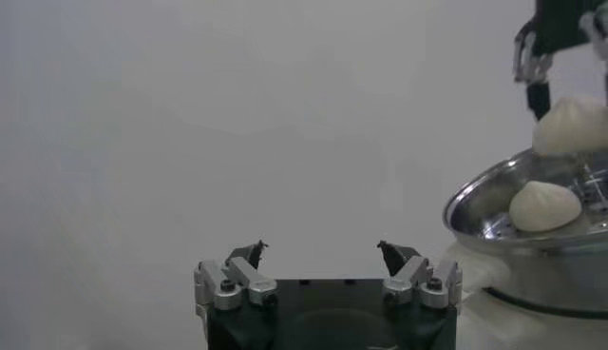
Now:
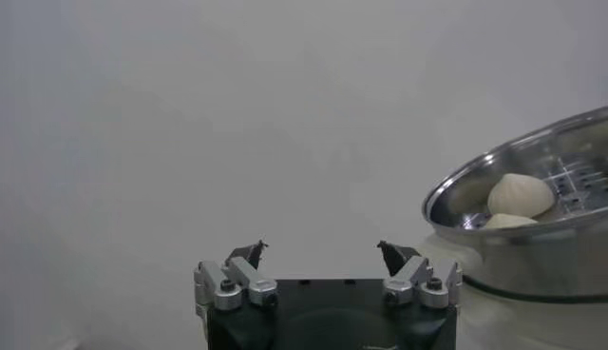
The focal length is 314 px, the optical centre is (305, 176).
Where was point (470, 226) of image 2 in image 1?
[491, 235]
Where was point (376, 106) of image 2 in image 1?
[392, 111]
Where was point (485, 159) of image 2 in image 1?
[508, 165]
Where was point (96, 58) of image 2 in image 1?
[113, 62]
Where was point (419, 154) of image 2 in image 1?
[435, 160]
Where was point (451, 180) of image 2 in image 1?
[471, 186]
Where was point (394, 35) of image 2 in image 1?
[411, 39]
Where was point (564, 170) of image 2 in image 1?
[591, 178]
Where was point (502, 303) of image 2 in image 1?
[530, 317]
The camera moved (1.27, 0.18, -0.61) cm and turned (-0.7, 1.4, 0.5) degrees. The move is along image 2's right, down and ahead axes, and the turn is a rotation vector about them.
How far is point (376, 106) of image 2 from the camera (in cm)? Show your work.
Match in image 1: (392, 111)
Lens distortion: small
With the camera's turn undone = (392, 111) rotated by (0.7, -1.4, -0.5) degrees = (383, 107)
Shift in x = 383 - 376 = 7 px, too small to triangulate
Depth ≈ 61.2 cm
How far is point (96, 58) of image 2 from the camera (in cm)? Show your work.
Match in image 1: (113, 62)
Lens distortion: small
With the camera's turn undone = (113, 62) rotated by (0.7, -1.4, -0.5) degrees = (100, 58)
Shift in x = 100 - 96 = 4 px, too small to triangulate
Depth ≈ 57.1 cm
